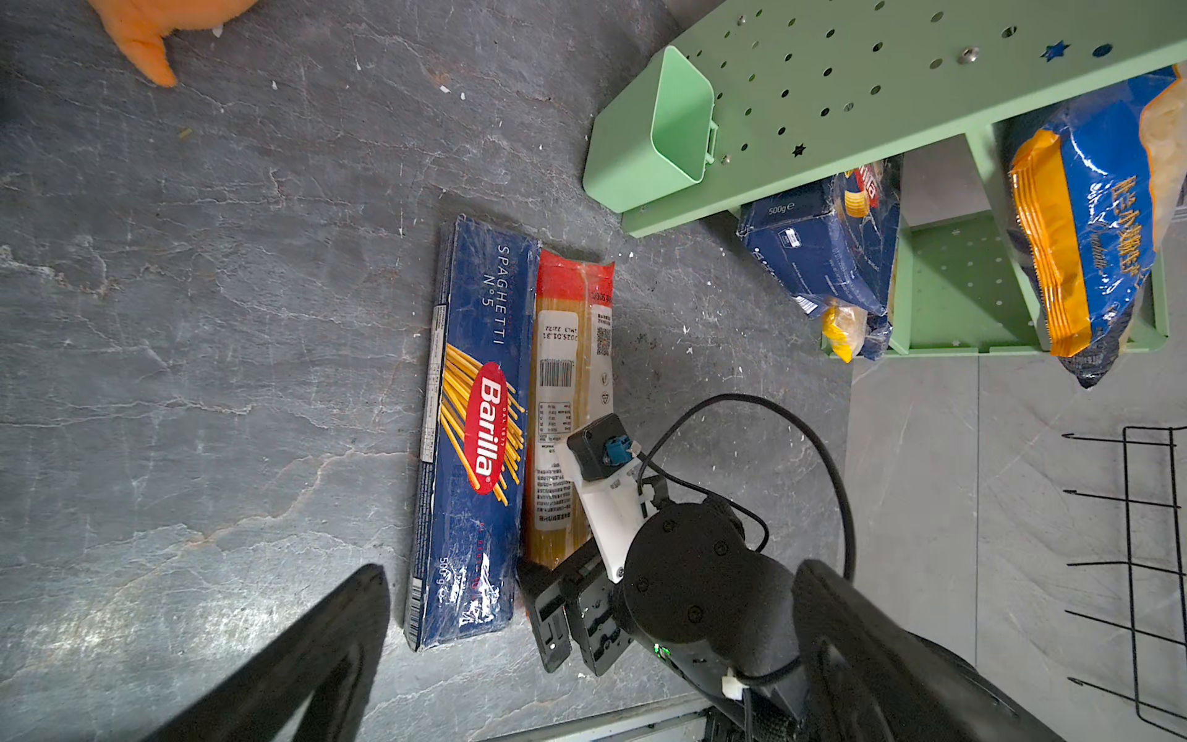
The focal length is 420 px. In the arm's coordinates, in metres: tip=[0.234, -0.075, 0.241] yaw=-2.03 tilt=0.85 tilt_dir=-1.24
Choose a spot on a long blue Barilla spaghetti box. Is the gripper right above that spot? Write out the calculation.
Long blue Barilla spaghetti box: at (472, 436)
Where the gripper would land: (366, 465)
Error right in the image: about 0.056 m
Error up in the image: about 0.016 m
Image right, in the arm's axes = (cos(yaw), sin(yaw)) = (cos(-2.03), sin(-2.03)) = (-0.443, -0.896)
Image up, in the arm's axes = (-sin(yaw), cos(yaw)) = (0.896, -0.443)
Move = error right * image right + error up * image up = 0.056 * (-0.443, -0.896) + 0.016 * (0.896, -0.443) = (-0.010, -0.057) m
Goal = tip + move = (0.234, -0.075) + (-0.010, -0.057) = (0.224, -0.132) m
Length of the move = sqrt((-0.010)^2 + (-0.057)^2) = 0.058 m
Lined up (within 0.02 m)? 0.058 >= 0.02, so no
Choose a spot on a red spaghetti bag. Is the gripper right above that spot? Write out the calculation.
Red spaghetti bag: at (572, 359)
Where the gripper would land: (366, 465)
Error right in the image: about 0.143 m
Error up in the image: about 0.070 m
Image right, in the arm's axes = (cos(yaw), sin(yaw)) = (cos(-2.03), sin(-2.03)) = (-0.443, -0.896)
Image up, in the arm's axes = (-sin(yaw), cos(yaw)) = (0.896, -0.443)
Move = error right * image right + error up * image up = 0.143 * (-0.443, -0.896) + 0.070 * (0.896, -0.443) = (-0.001, -0.159) m
Goal = tip + move = (0.234, -0.075) + (-0.001, -0.159) = (0.233, -0.234) m
Length of the move = sqrt((-0.001)^2 + (-0.159)^2) = 0.159 m
Lined up (within 0.02 m)? 0.159 >= 0.02, so no
